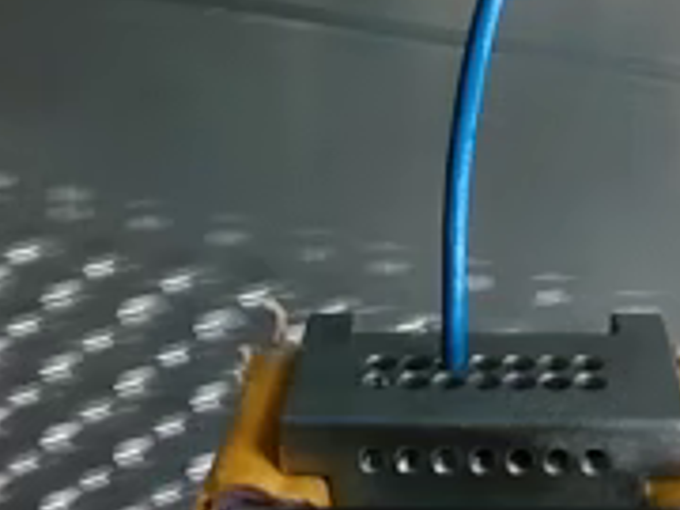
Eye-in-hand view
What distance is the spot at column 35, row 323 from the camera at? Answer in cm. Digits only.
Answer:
30.2
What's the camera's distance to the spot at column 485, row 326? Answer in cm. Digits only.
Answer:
26.9
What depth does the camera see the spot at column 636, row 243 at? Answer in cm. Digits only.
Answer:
25.3
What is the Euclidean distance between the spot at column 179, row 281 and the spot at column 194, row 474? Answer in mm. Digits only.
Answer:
53
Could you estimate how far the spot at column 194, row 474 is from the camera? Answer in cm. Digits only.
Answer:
30.2
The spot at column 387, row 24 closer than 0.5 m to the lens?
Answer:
yes
